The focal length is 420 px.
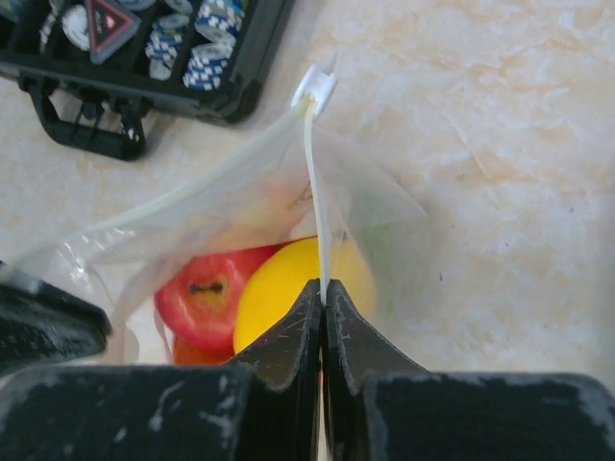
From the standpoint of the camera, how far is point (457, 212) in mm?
328

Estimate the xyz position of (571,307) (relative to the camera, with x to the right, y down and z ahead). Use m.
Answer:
(0.194, 0.057, 0.290)

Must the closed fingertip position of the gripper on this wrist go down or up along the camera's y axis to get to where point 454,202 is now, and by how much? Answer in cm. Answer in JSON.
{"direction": "up", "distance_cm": 4.5}

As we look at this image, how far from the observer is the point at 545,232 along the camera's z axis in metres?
0.30

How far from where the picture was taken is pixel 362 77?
1.238ft

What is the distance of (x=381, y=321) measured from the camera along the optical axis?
33.1cm

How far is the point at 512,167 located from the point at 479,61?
99 mm

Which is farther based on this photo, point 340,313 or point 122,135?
point 122,135

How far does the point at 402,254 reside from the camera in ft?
1.10

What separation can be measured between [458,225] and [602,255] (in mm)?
106

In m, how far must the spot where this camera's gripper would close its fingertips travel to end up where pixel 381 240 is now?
0.20

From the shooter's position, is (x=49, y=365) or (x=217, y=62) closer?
(x=49, y=365)

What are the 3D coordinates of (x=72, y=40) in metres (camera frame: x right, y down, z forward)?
(-0.232, -0.188, 0.425)

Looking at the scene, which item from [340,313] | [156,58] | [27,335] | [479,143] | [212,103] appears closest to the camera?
[340,313]

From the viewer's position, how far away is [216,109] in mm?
360

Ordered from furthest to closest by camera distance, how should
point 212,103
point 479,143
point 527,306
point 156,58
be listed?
point 156,58, point 212,103, point 479,143, point 527,306

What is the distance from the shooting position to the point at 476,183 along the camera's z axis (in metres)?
0.33

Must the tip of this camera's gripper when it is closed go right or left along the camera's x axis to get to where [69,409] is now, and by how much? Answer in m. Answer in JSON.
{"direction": "left", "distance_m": 0.025}

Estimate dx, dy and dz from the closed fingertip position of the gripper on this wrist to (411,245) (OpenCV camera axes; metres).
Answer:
(0.079, -0.009, 0.186)

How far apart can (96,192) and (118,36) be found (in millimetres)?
155

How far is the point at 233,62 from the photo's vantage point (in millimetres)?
358

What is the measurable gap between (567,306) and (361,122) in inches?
8.78

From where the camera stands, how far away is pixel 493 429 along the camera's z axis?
0.03m

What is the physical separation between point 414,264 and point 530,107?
0.16 metres

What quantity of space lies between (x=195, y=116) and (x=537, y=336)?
35.0 centimetres

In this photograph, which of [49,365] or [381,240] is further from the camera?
[381,240]

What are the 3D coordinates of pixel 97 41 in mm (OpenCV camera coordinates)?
(-203, -184, 416)
